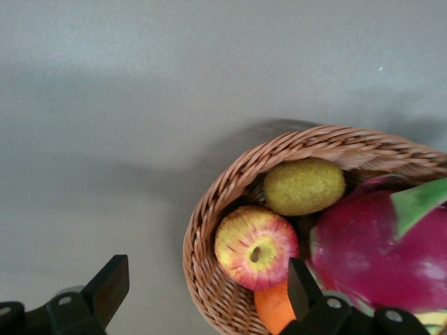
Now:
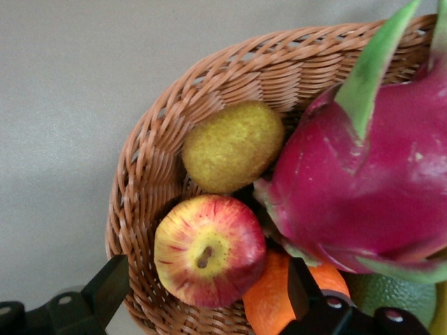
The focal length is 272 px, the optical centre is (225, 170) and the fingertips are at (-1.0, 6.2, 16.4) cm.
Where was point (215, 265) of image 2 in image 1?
[261, 263]
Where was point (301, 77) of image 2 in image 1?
[371, 160]
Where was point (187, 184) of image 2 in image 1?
[255, 192]
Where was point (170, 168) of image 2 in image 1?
[252, 180]
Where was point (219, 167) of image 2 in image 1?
[294, 203]
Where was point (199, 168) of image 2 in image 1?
[279, 197]
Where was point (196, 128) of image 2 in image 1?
[288, 168]
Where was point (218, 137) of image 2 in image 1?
[302, 184]
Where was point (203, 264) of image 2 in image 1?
[254, 259]
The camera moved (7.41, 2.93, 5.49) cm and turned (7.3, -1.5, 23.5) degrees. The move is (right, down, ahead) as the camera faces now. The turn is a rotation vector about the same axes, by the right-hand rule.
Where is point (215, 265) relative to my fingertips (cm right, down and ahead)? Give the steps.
Same point in image 1: (261, 263)
Lens distortion: small
Corrected for the turn = (261, 263) rotated by (-7.3, 1.5, -23.5) degrees = (313, 278)
Shift in x = 313 - 215 = 98 px
Pixels from centre = 313 - 225 = 88 px
Depth = (focal length * move right - pixels from centre * move ahead) / shift = (272 * 7.41 - 88 * 5.49) / 98 = (2015.52 - 483.12) / 98 = 1532.4 / 98 = 15.6 cm
Right of the camera = (x - centre x) * depth / focal length = (215 - 225) * 15.6 / 272 = -0.6 cm
Down from the camera = (y - centre y) * depth / focal length = (265 - 170) * 15.6 / 272 = 5.4 cm
Offset = (right, down, depth) - fingertips = (-0.6, 5.4, 15.6) - (-1.0, 6.2, 16.4) = (0.4, -0.8, -0.8) cm
If I closed now, would that point be between the fingertips? yes
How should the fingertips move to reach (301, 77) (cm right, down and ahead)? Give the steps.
Same point in image 1: (371, 160)
Lens distortion: small
Corrected for the turn = (371, 160) rotated by (-7.3, 1.5, -23.5) degrees = (369, 135)
Shift in x = 369 - 301 = 68 px
Pixels from centre = 369 - 225 = 144 px
Depth = (focal length * move right - pixels from centre * move ahead) / shift = (272 * 7.41 - 144 * 5.49) / 68 = (2015.52 - 790.56) / 68 = 1224.96 / 68 = 18.0 cm
Right of the camera = (x - centre x) * depth / focal length = (301 - 225) * 18.0 / 272 = 5.0 cm
Down from the camera = (y - centre y) * depth / focal length = (77 - 170) * 18.0 / 272 = -6.2 cm
Offset = (right, down, depth) - fingertips = (5.0, -6.2, 18.0) - (-1.0, 6.2, 16.4) = (6.0, -12.4, 1.6) cm
If I closed now, would that point be between the fingertips? no
